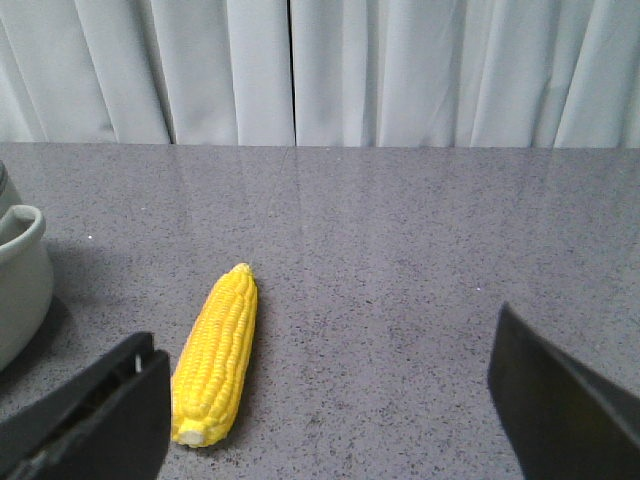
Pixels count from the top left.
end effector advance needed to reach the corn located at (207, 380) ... 174 millimetres
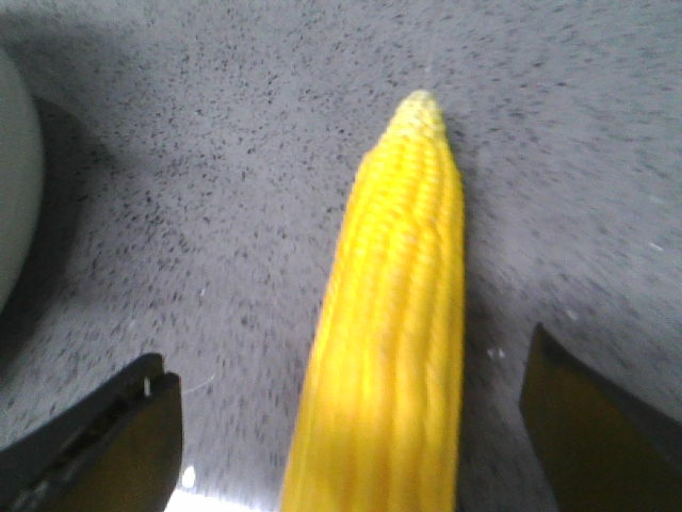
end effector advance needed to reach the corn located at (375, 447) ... 20 millimetres
